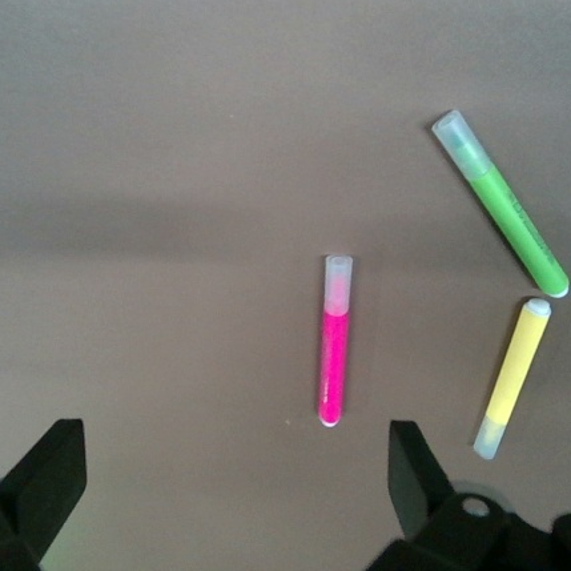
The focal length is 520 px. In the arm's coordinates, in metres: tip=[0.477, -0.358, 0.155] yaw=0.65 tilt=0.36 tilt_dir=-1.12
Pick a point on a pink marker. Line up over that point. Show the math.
Pink marker: at (333, 341)
Spot straight below the gripper: (272, 245)
Gap right in the image ≈ 0.039 m
Gap up in the image ≈ -0.065 m
Image right, in the arm's axes = (cos(yaw), sin(yaw)) = (cos(0.65), sin(0.65)) = (0.796, 0.605)
Image up, in the arm's axes = (-sin(yaw), cos(yaw)) = (-0.605, 0.796)
Move = gap right * image right + gap up * image up = 0.039 * (0.796, 0.605) + (-0.065) * (-0.605, 0.796) = (0.070, -0.028) m
Goal = tip + move = (0.477, -0.358) + (0.070, -0.028) = (0.547, -0.386) m
Length of the move = sqrt(0.070^2 + (-0.028)^2) = 0.075 m
Lined up before moving (within 0.02 m)? 0.075 >= 0.02, so no
